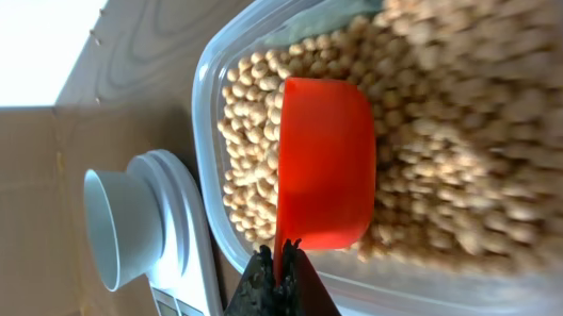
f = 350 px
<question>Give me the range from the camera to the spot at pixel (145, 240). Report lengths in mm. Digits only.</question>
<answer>308</answer>
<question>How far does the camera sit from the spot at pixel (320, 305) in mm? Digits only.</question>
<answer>64</answer>
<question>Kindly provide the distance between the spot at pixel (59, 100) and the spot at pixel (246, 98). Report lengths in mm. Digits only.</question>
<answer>923</answer>
